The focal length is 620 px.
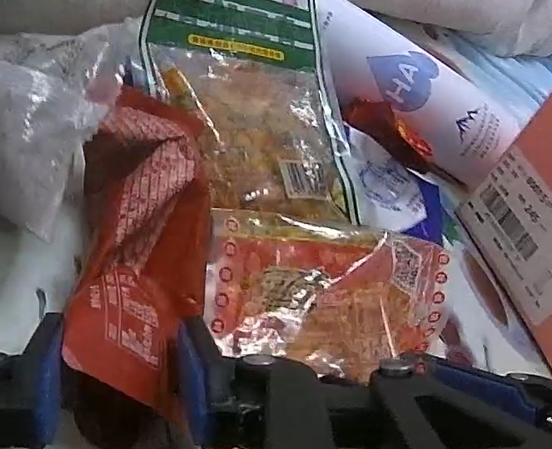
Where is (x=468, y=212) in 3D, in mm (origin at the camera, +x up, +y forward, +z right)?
(6, 382, 123)

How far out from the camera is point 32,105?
0.543 feet

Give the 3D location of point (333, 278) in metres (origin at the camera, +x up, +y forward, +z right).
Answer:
(-0.018, 0.212, 0.020)

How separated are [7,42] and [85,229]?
0.069 m

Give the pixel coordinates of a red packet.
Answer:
[139,262]

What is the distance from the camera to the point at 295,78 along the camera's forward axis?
0.287 metres

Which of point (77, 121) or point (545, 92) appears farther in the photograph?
point (545, 92)

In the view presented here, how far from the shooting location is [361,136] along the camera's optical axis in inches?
11.95

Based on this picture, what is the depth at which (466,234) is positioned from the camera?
1.249 feet

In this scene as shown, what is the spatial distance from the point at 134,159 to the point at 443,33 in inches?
21.61

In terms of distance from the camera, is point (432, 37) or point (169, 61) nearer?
point (169, 61)

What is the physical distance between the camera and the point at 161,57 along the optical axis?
0.787 ft

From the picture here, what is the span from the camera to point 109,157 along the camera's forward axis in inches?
7.63

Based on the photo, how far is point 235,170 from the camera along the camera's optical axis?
0.789 ft

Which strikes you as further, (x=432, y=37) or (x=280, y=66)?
(x=432, y=37)

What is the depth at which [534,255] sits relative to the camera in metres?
0.342

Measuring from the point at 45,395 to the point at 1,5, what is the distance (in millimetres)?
162

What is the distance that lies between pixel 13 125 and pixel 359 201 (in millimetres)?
175
